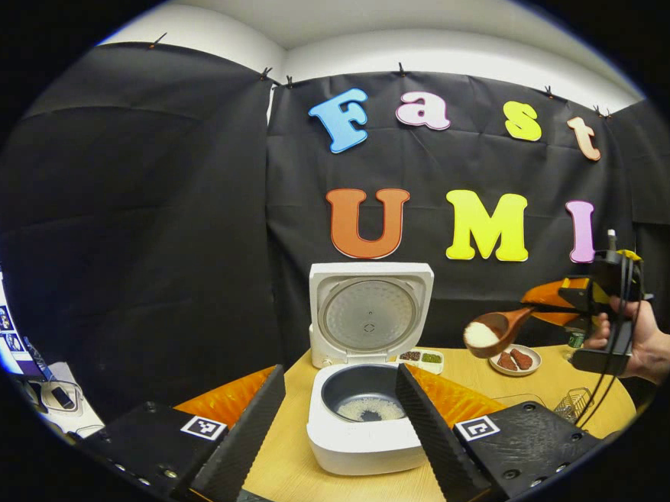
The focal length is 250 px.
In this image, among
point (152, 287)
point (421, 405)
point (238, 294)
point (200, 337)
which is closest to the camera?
point (421, 405)

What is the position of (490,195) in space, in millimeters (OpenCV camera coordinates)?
(574, -246, 756)

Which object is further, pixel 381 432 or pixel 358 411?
pixel 358 411

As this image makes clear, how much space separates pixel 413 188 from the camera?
848 mm

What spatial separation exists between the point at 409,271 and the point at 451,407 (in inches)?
13.40

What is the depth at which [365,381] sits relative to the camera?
0.462 meters

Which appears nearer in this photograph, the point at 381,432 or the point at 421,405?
the point at 421,405

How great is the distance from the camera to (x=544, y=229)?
67.6 centimetres

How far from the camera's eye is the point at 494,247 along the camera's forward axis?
0.760 meters

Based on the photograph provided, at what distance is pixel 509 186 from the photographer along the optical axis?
28.38 inches

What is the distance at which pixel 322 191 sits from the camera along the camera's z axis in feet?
3.095

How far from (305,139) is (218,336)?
95.6 cm

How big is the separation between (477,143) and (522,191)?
0.278 meters

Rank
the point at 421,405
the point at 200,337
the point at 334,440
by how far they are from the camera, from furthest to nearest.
1. the point at 200,337
2. the point at 334,440
3. the point at 421,405

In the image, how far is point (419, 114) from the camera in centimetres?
80.4

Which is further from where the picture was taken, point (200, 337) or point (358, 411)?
point (200, 337)

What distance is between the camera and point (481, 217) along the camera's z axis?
77.2 centimetres

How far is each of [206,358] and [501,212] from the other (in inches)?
49.24

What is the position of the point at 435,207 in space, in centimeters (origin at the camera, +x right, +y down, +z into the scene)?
(36.4, -18.4, 82.8)

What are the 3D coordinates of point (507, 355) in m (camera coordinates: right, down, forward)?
(0.554, 0.376, 0.568)

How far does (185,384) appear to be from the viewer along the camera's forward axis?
0.624 m

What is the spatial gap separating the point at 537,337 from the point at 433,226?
27.85 inches

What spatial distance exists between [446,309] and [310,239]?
0.603 metres
